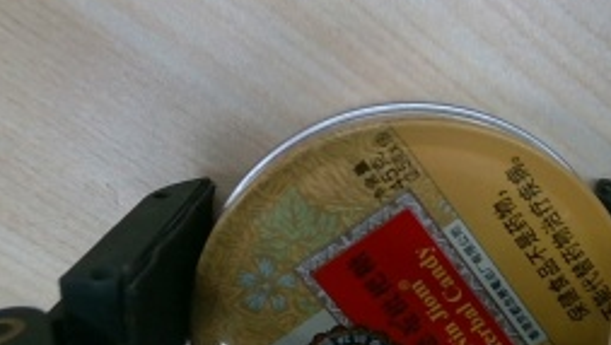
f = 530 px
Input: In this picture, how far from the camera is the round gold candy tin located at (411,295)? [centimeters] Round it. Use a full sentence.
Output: Seen from the camera, the round gold candy tin located at (411,295) lies at a depth of 8 cm.
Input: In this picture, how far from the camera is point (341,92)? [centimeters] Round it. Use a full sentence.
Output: Seen from the camera, point (341,92) lies at a depth of 10 cm.
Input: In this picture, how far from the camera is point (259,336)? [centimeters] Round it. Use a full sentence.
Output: Seen from the camera, point (259,336) lies at a depth of 7 cm.
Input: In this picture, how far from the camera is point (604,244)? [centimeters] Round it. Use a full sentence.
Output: Seen from the camera, point (604,244) lies at a depth of 6 cm.
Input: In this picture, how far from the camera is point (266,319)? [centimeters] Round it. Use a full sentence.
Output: Seen from the camera, point (266,319) lies at a depth of 7 cm.
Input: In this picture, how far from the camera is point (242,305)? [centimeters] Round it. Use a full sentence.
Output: Seen from the camera, point (242,305) lies at a depth of 7 cm.
